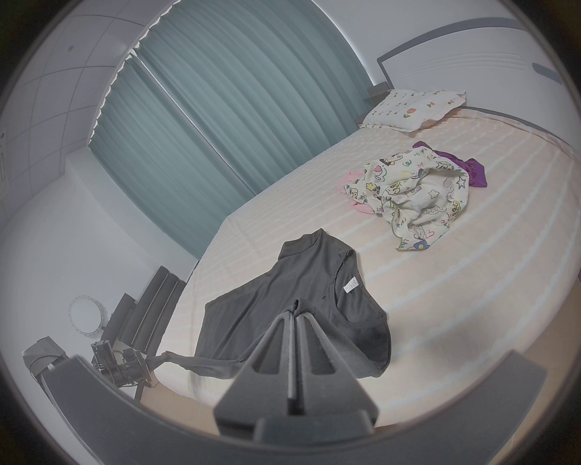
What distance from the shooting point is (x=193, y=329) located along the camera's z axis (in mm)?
528

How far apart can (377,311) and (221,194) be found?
1.932 m

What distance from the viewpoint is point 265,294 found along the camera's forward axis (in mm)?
435

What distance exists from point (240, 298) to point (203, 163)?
166.9cm

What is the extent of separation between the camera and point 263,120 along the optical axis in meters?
1.313

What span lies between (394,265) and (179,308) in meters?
1.057

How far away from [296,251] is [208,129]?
64.67 inches

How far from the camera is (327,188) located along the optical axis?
68.4 cm

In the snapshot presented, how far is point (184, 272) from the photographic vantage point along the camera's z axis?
7.415 ft

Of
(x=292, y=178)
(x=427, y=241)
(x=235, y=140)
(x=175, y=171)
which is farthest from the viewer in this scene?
(x=175, y=171)

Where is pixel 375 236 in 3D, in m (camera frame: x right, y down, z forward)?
(0.212, 0.011, 0.362)

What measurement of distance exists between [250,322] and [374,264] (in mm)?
354

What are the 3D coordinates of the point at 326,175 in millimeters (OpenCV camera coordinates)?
(193, -299, 792)

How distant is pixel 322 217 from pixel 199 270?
906mm

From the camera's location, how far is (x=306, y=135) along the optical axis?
4.617 ft

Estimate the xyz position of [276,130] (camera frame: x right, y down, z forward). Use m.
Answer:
(-0.132, -0.993, 1.375)

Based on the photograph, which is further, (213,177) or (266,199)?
(213,177)

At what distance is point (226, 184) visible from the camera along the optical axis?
67.38 inches

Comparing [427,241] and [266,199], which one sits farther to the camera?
[266,199]

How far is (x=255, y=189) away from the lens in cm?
173.7

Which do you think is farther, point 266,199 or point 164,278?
point 164,278

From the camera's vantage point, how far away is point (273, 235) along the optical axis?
0.678m

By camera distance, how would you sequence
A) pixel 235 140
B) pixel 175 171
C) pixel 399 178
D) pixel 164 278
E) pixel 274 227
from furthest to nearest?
pixel 164 278 > pixel 175 171 > pixel 235 140 > pixel 274 227 > pixel 399 178
